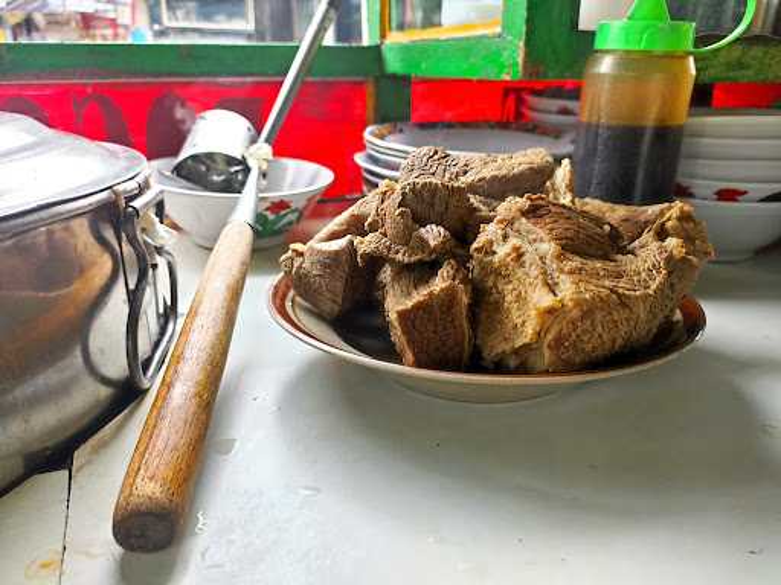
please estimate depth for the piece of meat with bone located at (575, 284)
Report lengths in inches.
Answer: 16.3 inches
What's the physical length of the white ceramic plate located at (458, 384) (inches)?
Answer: 8.4 inches
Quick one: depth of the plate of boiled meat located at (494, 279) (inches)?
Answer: 17.5 inches
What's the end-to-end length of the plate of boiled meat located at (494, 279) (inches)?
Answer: 8.5 inches
